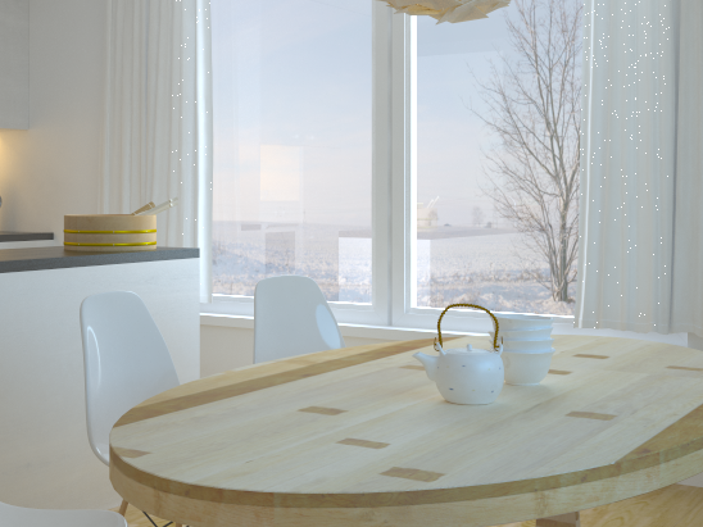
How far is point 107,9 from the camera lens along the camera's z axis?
6046 mm

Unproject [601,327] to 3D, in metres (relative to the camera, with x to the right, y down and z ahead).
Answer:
(1.01, 0.26, 4.80)

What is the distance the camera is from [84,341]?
298 centimetres

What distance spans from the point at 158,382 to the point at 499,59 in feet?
8.60

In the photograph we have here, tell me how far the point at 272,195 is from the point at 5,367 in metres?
2.32

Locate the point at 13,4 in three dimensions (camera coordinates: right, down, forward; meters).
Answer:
(-1.94, -1.49, 6.32)

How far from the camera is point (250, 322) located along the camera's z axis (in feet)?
18.8

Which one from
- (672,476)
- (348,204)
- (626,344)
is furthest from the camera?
(348,204)

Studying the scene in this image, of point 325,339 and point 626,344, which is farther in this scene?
point 325,339

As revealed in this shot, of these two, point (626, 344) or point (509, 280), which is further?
point (509, 280)

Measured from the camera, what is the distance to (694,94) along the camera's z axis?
4.63 metres

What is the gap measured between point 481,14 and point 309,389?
0.98 meters

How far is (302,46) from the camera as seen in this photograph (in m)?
5.66

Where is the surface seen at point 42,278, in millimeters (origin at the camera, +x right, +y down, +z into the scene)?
(-1065, 56, 3855)

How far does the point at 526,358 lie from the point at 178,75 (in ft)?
11.8

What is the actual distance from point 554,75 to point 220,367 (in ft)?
7.36

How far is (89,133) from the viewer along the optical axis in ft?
20.5

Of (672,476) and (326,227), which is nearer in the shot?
(672,476)

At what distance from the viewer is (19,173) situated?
6522 mm

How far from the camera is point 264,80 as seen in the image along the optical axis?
5.78 meters

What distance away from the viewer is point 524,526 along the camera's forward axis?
13.6ft

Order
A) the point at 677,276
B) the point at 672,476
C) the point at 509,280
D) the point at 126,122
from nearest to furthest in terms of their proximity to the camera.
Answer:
the point at 672,476 → the point at 677,276 → the point at 509,280 → the point at 126,122

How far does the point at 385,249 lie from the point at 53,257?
1.95 meters
